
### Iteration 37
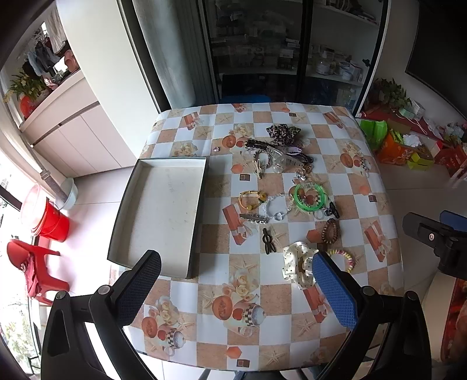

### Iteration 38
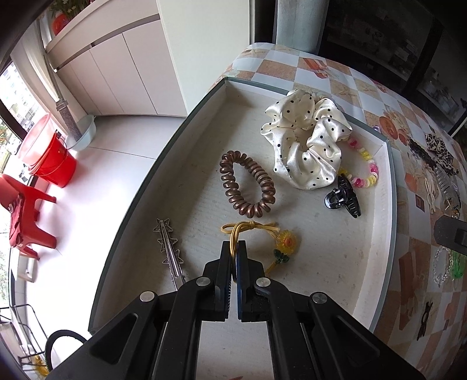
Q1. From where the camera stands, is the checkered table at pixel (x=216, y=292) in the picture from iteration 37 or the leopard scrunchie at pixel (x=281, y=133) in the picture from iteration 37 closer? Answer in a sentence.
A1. Between the checkered table at pixel (x=216, y=292) in the picture from iteration 37 and the leopard scrunchie at pixel (x=281, y=133) in the picture from iteration 37, the one more in the foreground is the checkered table.

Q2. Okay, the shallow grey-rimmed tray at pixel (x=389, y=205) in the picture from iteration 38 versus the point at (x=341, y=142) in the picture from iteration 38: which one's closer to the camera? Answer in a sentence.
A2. Looking at the shallow grey-rimmed tray at pixel (x=389, y=205) in the picture from iteration 38 and the point at (x=341, y=142) in the picture from iteration 38, the camera sits closer to the shallow grey-rimmed tray at pixel (x=389, y=205) in the picture from iteration 38.

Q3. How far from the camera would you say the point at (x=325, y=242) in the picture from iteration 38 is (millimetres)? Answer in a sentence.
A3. The z-distance from the camera to the point at (x=325, y=242) in the picture from iteration 38 is 139 mm.

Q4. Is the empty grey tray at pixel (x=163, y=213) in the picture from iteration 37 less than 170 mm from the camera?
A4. No.

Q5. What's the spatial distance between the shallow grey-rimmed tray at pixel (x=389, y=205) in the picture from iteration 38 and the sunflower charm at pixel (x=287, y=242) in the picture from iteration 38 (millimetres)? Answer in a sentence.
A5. Measured in 3D, the distance from the shallow grey-rimmed tray at pixel (x=389, y=205) in the picture from iteration 38 to the sunflower charm at pixel (x=287, y=242) in the picture from iteration 38 is 112 mm.

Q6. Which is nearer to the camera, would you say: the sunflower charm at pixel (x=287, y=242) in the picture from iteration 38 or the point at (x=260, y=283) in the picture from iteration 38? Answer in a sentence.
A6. Between the sunflower charm at pixel (x=287, y=242) in the picture from iteration 38 and the point at (x=260, y=283) in the picture from iteration 38, the one closer to the camera is the point at (x=260, y=283) in the picture from iteration 38.

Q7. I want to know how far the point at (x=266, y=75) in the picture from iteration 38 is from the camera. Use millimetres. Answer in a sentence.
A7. The point at (x=266, y=75) in the picture from iteration 38 lies at roughly 238 mm from the camera.

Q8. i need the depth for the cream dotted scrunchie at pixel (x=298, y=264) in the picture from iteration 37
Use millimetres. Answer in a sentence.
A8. The range from the camera to the cream dotted scrunchie at pixel (x=298, y=264) in the picture from iteration 37 is 300 mm.

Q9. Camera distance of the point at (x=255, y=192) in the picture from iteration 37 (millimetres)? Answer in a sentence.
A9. Looking through the camera, the point at (x=255, y=192) in the picture from iteration 37 is about 419 mm away.

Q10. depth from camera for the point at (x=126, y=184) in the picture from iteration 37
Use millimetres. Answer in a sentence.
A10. The z-distance from the camera to the point at (x=126, y=184) in the picture from iteration 37 is 1167 mm.

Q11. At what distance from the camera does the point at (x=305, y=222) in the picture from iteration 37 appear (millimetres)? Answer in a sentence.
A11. Relative to the camera, the point at (x=305, y=222) in the picture from iteration 37 sits at a depth of 383 mm.

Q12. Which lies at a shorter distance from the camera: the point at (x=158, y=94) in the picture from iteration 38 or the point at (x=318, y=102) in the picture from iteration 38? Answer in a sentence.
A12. Depth-wise, of the point at (x=158, y=94) in the picture from iteration 38 and the point at (x=318, y=102) in the picture from iteration 38, the nearer is the point at (x=318, y=102) in the picture from iteration 38.

